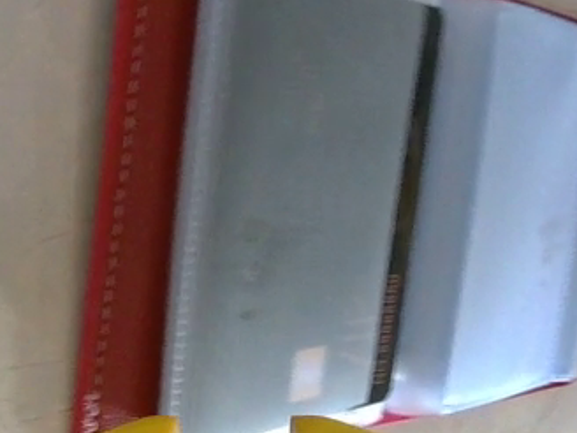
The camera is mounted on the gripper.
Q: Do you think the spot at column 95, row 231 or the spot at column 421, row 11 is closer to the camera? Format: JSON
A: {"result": "spot at column 95, row 231"}
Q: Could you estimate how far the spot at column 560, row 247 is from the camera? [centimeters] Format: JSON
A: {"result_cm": 18.6}
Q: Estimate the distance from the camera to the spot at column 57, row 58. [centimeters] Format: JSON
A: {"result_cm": 10.6}
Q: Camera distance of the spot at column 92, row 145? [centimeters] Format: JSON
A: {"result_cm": 11.2}
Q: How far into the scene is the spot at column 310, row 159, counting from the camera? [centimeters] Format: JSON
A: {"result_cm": 12.7}
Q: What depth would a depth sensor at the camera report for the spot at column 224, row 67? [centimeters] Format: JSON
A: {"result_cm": 11.2}
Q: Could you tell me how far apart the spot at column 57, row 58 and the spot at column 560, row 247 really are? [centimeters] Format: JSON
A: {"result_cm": 13.8}
